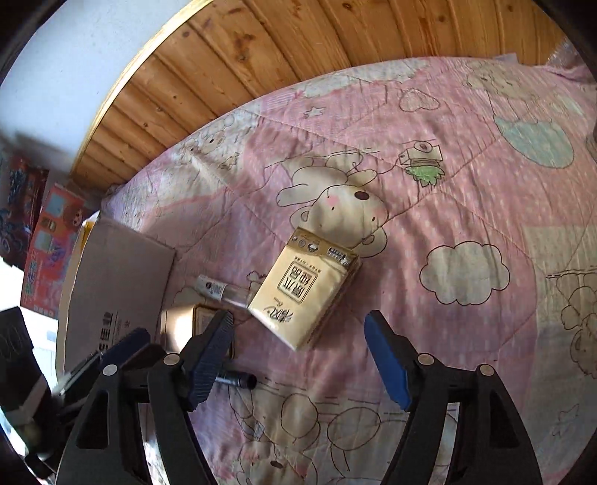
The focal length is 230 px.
How far is the spot at pixel [381, 157] from where the picture was taken?
Roughly 18.5 centimetres.
Give me the range from the camera to the spot at pixel [428, 248].
Roughly 14.1 centimetres.
Does the spot at pixel [126, 149] fall at a range of less than 100 centimetres from the camera? True or false?
True.
Is the spot at pixel [392, 83] or the tissue pack @ [306, 289] the nearer one?
The tissue pack @ [306, 289].
Tell me the distance between the camera and the spot at pixel [461, 268].
Roughly 12.5 centimetres.
what depth is the spot at pixel [268, 240] at
Roughly 20.7 centimetres.
How far away from the viewer does the spot at pixel [446, 122] sit?
Roughly 16.4 centimetres.
